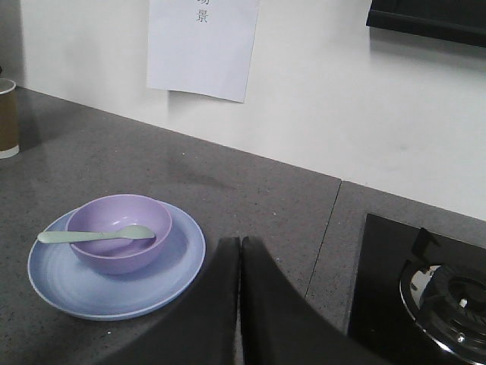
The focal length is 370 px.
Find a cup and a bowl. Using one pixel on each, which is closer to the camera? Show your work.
Cup: at (9, 123), depth ≈ 67.3 cm
Bowl: at (125, 213), depth ≈ 57.0 cm
Depths: 57.0 < 67.3
Closer: bowl
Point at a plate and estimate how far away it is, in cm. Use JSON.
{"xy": [80, 292], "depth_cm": 45.7}
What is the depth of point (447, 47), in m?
0.608
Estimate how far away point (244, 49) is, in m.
0.727
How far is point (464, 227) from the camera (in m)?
0.686
